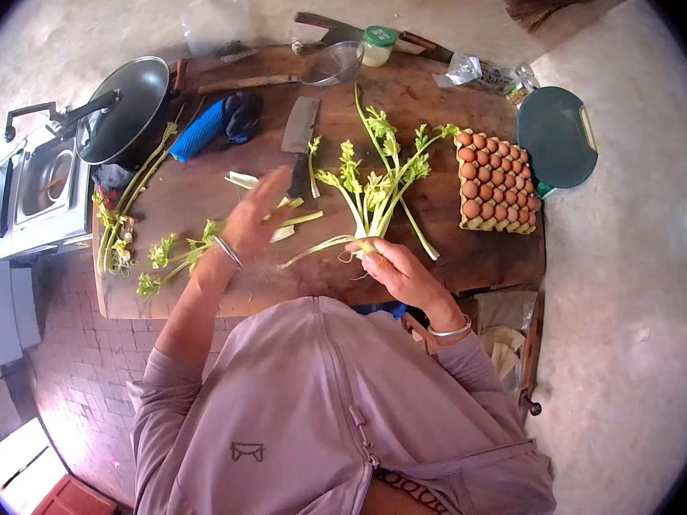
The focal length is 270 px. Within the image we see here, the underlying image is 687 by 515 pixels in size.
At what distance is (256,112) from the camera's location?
1.731 ft

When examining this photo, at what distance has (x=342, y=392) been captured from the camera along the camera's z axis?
232 mm

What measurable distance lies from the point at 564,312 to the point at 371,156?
81.8cm

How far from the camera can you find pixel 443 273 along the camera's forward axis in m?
0.653

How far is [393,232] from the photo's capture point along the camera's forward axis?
24.24 inches

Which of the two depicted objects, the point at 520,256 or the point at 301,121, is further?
the point at 520,256

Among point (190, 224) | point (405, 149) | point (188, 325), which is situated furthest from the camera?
point (405, 149)

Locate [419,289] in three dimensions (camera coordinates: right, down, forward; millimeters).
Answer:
(87, 37, 290)

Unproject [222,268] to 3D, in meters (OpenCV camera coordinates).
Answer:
(-0.135, 0.012, 0.274)

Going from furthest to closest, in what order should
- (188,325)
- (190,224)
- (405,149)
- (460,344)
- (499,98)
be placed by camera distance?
(499,98)
(405,149)
(190,224)
(460,344)
(188,325)

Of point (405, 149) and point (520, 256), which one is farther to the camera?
point (520, 256)

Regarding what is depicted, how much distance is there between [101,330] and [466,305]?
1.974 meters

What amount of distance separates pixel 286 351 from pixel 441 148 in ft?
2.102

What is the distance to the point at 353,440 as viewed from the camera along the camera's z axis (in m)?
0.179

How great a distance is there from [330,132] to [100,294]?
76.7 cm

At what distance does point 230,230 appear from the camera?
0.954 ft

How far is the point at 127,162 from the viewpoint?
1.521 feet

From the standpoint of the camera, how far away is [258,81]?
0.548 meters

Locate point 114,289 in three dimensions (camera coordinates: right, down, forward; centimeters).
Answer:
(-61.2, 8.4, 50.5)

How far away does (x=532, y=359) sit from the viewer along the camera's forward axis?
0.732 meters

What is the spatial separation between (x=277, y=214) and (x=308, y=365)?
0.602 feet

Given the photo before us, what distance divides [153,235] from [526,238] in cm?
109.1

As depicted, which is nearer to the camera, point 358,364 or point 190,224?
point 358,364
